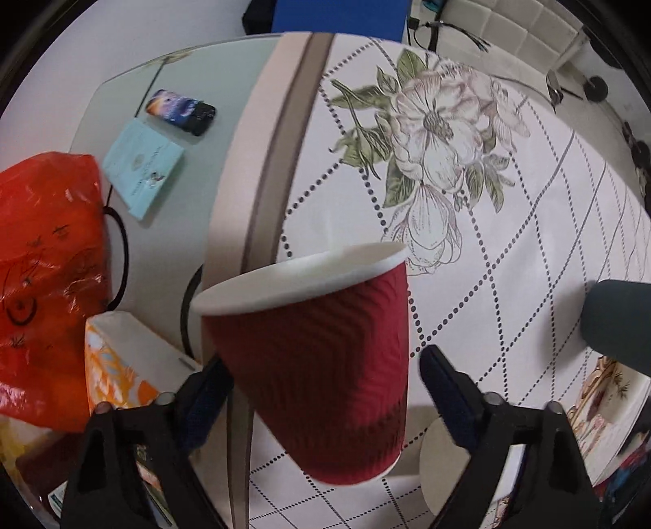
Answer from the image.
(1) In the actual world, the spot at pixel (316, 186) is how far from the spot at pixel (254, 157)? I need it in centimetres. Just the number.
Solution: 3.8
(2) Find the depth of the glossy floral worktop @ (509, 228). I need it in centimetres. Just the number. Answer 'NOT_FOUND' if you can't see it.
Solution: 13.1
